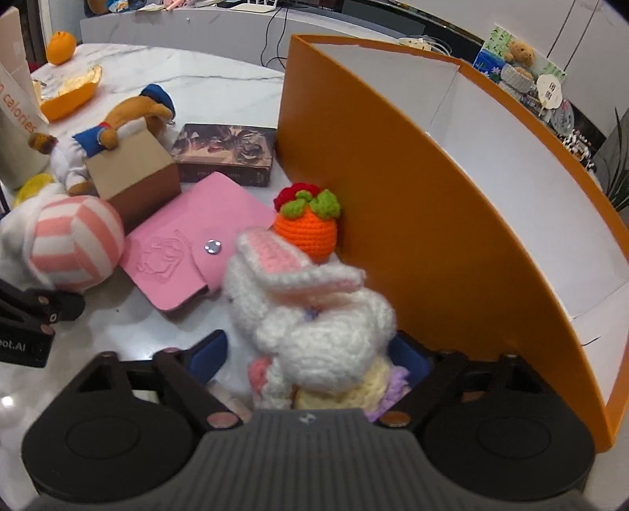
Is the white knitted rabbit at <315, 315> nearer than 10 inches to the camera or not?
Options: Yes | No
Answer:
Yes
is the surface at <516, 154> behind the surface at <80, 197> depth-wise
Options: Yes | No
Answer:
Yes
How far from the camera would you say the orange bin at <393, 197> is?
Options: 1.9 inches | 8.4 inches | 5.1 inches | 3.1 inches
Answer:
5.1 inches
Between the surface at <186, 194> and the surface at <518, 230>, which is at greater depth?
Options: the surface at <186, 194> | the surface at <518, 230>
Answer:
the surface at <518, 230>
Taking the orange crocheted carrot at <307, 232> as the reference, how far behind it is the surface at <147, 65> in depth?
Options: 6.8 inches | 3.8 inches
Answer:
6.8 inches
